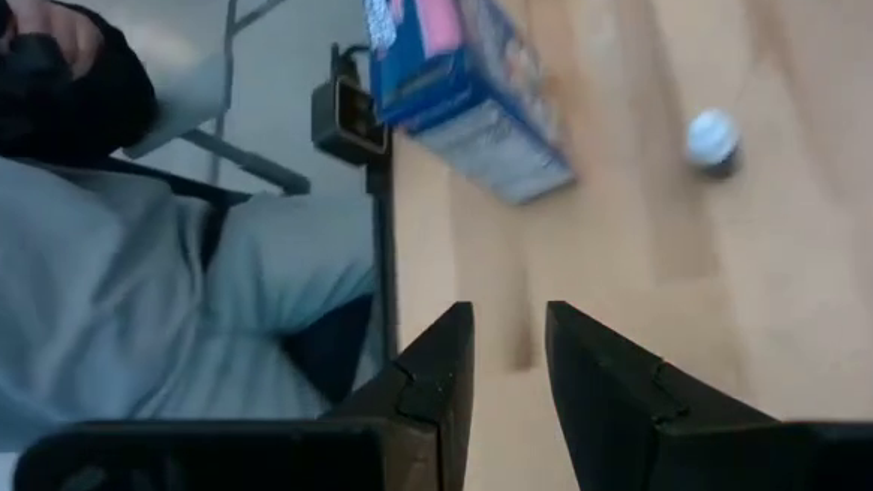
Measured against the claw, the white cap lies right.
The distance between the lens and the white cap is nineteen centimetres.
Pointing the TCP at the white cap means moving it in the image up.
